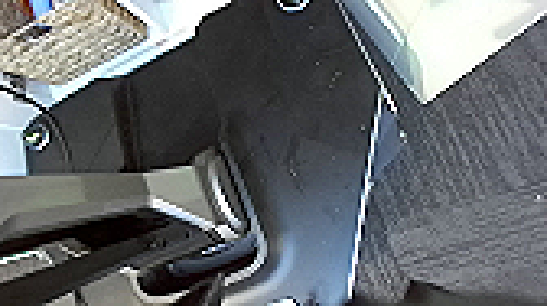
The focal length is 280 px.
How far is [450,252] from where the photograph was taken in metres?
0.610

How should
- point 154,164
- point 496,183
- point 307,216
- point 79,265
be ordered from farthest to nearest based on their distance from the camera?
point 496,183
point 154,164
point 307,216
point 79,265

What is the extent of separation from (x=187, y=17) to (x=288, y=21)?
0.371 m

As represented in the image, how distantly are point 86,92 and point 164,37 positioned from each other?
261 millimetres

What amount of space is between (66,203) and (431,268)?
0.691 m

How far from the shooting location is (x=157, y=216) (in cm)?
27.6

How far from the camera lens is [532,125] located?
1.913 feet

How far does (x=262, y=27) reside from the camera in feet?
1.475

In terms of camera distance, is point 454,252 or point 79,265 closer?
point 79,265

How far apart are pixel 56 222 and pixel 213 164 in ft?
0.624

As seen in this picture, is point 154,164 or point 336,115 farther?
point 154,164

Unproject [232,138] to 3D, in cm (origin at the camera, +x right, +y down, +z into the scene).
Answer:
(-5.0, -2.6, 43.0)

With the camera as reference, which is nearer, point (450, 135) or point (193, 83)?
point (193, 83)

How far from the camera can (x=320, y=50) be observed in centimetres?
41.5

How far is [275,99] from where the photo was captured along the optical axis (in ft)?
1.392

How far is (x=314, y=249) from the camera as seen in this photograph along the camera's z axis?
37.6 centimetres

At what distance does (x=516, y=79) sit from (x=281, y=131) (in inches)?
21.68

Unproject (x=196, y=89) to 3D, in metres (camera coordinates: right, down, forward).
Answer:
(-0.122, -0.118, 0.505)

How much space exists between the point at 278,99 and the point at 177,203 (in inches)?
8.63

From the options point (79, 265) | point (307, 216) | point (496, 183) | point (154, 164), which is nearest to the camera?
point (79, 265)

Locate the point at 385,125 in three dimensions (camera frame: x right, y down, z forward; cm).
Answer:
(16.4, -4.1, 38.7)

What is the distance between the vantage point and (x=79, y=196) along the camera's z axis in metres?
0.193

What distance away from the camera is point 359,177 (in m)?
0.374
